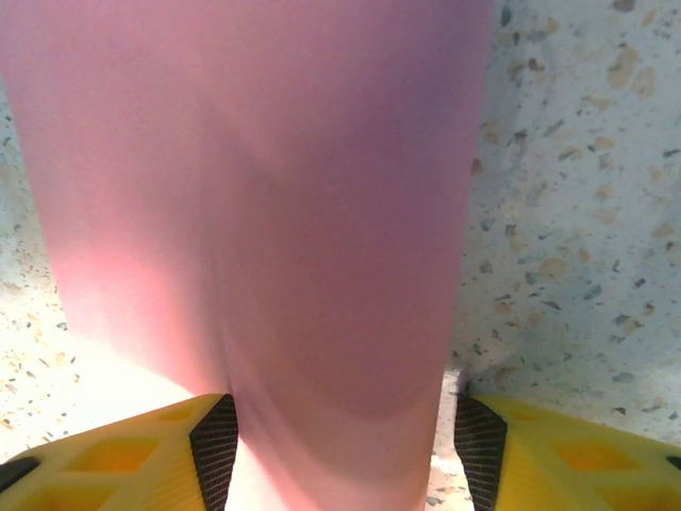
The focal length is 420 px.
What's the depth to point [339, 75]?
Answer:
Around 69 millimeters.
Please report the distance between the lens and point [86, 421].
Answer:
Roughly 116 millimeters.
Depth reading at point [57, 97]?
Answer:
Maybe 80 millimeters.
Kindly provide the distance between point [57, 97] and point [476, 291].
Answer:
Roughly 90 millimeters in a straight line.
